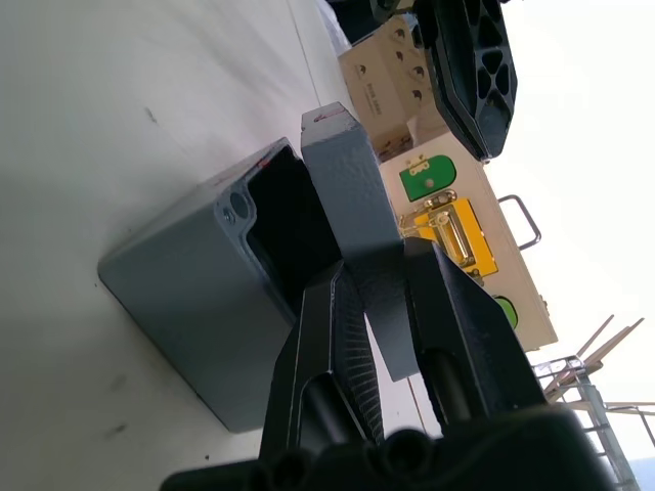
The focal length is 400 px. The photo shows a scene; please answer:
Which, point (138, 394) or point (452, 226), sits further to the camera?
point (452, 226)

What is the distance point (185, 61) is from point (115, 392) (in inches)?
5.54

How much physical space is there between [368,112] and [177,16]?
0.400 m

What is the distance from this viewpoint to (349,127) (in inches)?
3.60

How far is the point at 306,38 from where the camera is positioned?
41.3cm

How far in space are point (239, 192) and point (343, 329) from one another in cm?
4.8

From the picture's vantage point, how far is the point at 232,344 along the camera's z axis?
10.8 cm

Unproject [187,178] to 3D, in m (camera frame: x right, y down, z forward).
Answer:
(-0.051, -0.023, 0.146)

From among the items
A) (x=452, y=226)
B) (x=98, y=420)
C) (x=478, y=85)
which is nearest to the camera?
(x=98, y=420)

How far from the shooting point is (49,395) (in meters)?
0.079

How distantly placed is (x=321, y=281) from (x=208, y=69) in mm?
150

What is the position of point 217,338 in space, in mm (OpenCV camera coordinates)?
(-30, 26, 107)

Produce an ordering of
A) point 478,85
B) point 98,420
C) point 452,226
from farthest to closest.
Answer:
point 452,226
point 478,85
point 98,420

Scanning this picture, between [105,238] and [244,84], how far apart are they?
0.155 metres

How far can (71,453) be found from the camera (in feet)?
0.262

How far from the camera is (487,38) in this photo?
0.154 meters

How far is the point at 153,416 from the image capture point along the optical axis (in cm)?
9.8

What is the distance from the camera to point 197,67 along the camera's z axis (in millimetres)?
183

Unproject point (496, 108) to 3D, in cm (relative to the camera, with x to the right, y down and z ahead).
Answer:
(6.7, -5.3, 15.8)

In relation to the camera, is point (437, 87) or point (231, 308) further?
point (437, 87)

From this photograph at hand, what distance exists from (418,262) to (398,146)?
52.0 cm

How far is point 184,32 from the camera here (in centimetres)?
18.2

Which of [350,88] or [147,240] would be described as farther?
[350,88]
